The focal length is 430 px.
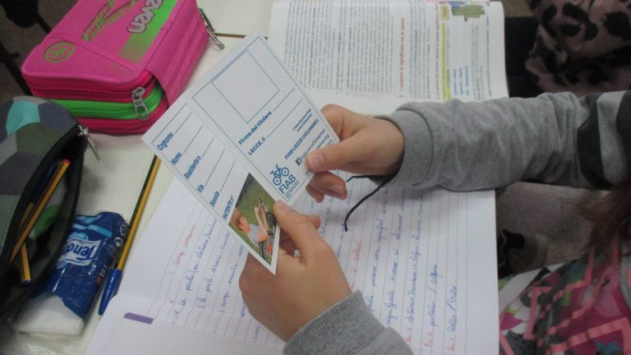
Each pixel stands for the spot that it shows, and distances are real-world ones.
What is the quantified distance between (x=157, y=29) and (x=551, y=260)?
2.50 feet

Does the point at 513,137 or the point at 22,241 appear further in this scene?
the point at 513,137

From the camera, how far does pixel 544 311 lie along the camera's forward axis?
0.54 metres

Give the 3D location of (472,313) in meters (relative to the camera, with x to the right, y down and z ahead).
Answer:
(0.16, 0.14, 0.43)

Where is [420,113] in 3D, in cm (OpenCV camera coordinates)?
(13, -8, 53)

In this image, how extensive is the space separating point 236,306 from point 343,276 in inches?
5.1

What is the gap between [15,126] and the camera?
483mm

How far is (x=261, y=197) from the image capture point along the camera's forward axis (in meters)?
0.38

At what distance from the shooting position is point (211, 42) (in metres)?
0.71

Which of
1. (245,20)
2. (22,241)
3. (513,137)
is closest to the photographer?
(22,241)

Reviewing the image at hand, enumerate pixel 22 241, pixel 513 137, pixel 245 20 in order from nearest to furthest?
pixel 22 241, pixel 513 137, pixel 245 20

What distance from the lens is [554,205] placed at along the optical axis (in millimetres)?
769

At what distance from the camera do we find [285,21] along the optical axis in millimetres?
687

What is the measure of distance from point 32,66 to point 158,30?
17 centimetres

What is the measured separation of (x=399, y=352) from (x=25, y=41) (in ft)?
5.31

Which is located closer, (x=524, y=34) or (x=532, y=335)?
(x=532, y=335)

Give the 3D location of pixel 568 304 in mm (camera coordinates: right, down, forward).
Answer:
(301, 151, 507)

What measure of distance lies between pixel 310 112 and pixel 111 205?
292 millimetres

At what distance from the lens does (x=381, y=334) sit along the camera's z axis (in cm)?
39

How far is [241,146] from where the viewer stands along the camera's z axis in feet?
1.22

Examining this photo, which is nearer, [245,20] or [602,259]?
[602,259]

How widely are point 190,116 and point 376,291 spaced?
265 millimetres

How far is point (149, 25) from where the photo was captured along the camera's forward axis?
60 centimetres
